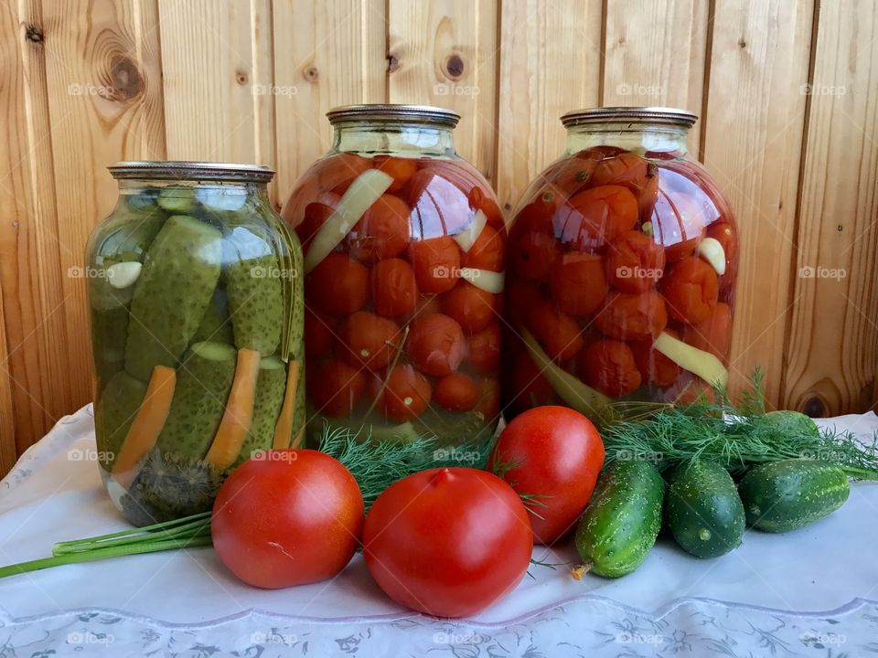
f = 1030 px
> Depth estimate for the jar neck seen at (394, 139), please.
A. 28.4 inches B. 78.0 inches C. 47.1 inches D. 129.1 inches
A.
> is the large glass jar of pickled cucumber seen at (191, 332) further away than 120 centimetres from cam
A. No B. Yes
A.
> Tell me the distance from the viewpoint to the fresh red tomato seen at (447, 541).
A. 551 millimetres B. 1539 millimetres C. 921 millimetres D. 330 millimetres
A.
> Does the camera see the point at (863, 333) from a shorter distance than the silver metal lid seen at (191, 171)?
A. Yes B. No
B.
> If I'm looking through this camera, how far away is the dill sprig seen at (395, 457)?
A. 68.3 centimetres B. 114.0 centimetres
A.
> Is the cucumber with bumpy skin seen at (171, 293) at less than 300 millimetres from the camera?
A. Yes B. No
B.
